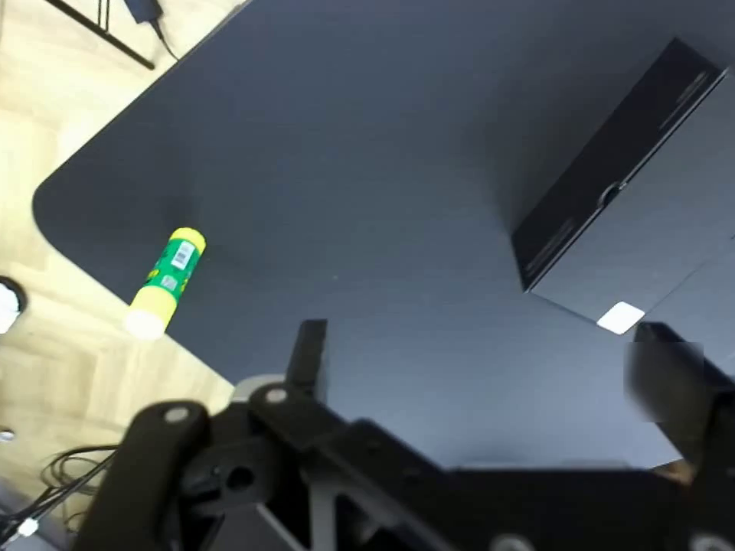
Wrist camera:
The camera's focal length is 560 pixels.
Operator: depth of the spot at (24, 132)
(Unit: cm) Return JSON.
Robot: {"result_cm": 129.1}
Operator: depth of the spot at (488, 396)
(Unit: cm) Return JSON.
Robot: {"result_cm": 63.5}
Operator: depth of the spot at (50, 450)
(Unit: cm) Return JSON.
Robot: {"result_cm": 211.3}
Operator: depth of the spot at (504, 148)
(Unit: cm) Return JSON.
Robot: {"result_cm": 44.8}
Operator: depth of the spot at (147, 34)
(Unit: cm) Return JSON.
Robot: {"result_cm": 112.6}
